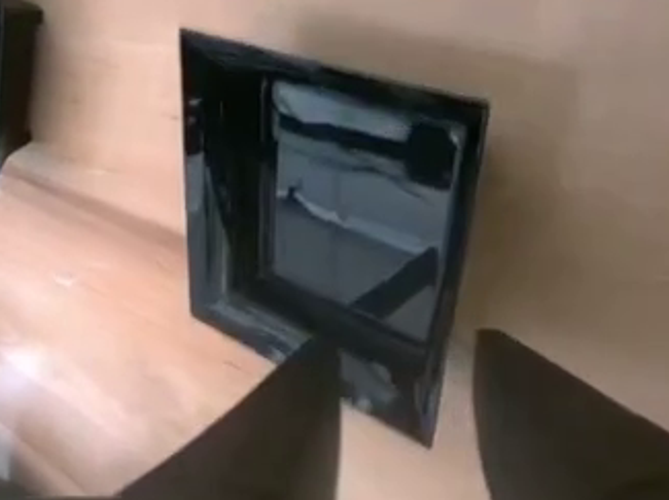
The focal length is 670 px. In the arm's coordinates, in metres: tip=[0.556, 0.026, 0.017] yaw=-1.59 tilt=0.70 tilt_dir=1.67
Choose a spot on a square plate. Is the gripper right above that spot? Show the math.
Square plate: pixel (328, 227)
Spot straight below the gripper: (423, 349)
Error right in the image ~ -0.024 m
Error up in the image ~ 0.015 m
Image right, in the arm's axes = (cos(yaw), sin(yaw)) = (cos(-1.59), sin(-1.59)) = (-0.019, -1.000)
Image up, in the arm's axes = (-sin(yaw), cos(yaw)) = (1.000, -0.019)
Move = error right * image right + error up * image up = -0.024 * (-0.019, -1.000) + 0.015 * (1.000, -0.019) = (0.015, 0.024) m
New position = tip + move = (0.556, 0.026) + (0.015, 0.024) = (0.571, 0.050) m
Distance to move = sqrt(0.015**2 + 0.024**2) = 0.028 m
Lined up (within 0.02 m)? 0.028 >= 0.02, so no
